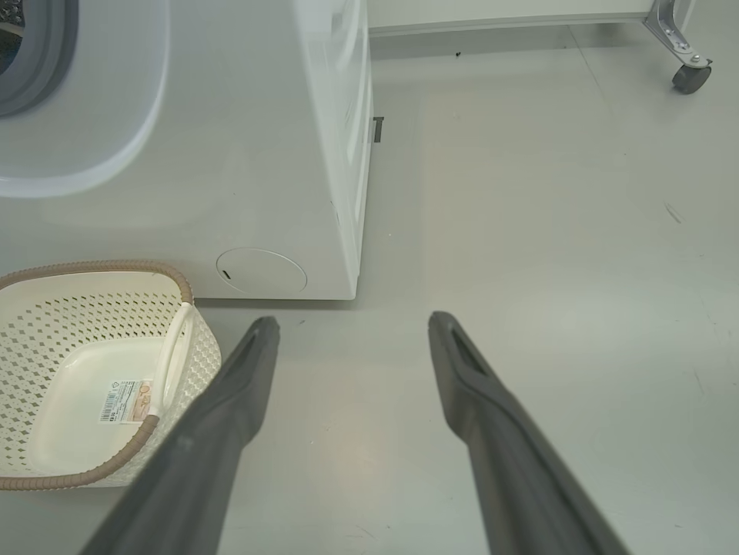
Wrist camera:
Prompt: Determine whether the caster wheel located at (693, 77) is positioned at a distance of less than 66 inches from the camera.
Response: Yes

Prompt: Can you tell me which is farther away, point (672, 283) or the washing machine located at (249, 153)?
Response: Point (672, 283)

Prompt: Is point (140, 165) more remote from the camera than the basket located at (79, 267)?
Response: No

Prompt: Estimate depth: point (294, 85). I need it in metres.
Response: 0.251 metres

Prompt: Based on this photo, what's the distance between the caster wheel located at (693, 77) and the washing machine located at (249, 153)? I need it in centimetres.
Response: 86.9 centimetres

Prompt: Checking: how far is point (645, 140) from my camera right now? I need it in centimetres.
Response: 67.3 centimetres

